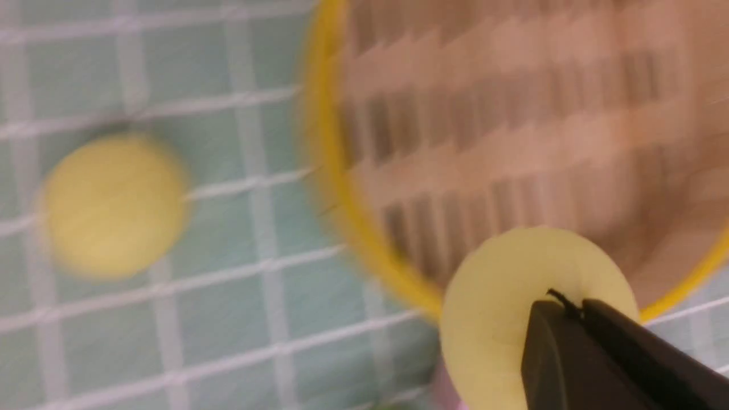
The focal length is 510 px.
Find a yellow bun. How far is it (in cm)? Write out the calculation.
Position in the image: (115, 189)
Edges: (96, 140), (136, 272)
Apparent span = √((136 − 96)² + (272 − 140)²) = 138 px
Real span ≈ 5.6 cm
Distance from the camera = focal length × real span ÷ apparent span = 510 × 5.6 ÷ 138 = 20.7 cm
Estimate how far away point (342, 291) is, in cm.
25.7
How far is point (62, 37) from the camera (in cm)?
22.9
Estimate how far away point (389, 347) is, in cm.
26.1
